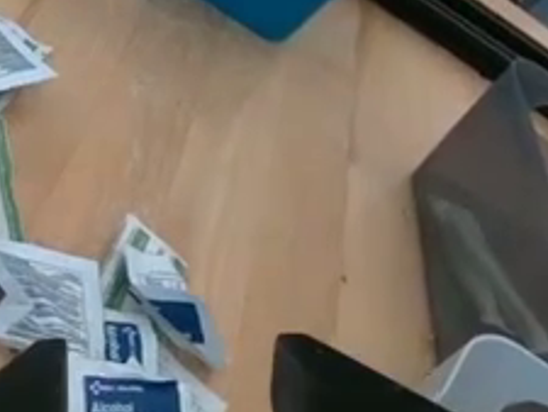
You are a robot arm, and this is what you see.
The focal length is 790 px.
> How far away from the viewer does the point at column 81, row 149 sit?
A. 28.7 inches B. 136.9 inches C. 62.7 inches D. 13.1 inches
D.
> How far away from the viewer does the point at column 312, row 196 sit?
A. 76.7 inches B. 16.5 inches C. 165.6 inches D. 35.5 inches
B.
> How far away from the viewer does the point at column 13, row 108 sit?
A. 8.4 inches B. 12.7 inches
B.
> How far away from the viewer does the point at column 232, row 305 sit?
A. 8.9 inches B. 19.3 inches C. 13.1 inches
C.
